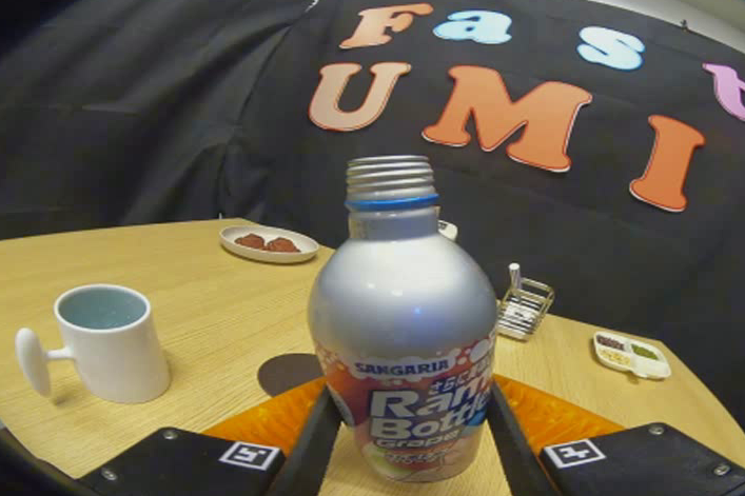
is the bottle at x=405, y=332 thinner than 0.09 m across
Yes or no?

yes

camera to the little dish at x=631, y=355 distance pls

0.489 m

What's the camera's distance to the bottle at x=405, y=332?

0.091 m

